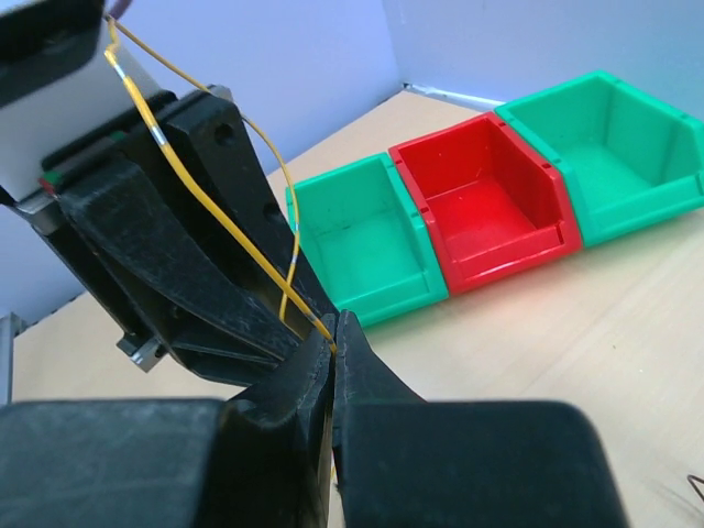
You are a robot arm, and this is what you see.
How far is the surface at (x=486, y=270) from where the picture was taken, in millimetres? I'd estimate 373 mm.
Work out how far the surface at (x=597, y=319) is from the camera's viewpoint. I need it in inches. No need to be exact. The surface at (x=597, y=319) sits about 14 in away.
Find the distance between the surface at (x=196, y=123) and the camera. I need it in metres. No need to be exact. It's roughly 0.14 m from the lens.
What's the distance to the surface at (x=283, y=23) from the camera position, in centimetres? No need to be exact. 64 cm, roughly.
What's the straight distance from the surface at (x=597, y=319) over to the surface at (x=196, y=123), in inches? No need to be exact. Around 13 in.
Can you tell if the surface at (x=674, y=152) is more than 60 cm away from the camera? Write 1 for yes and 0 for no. 0
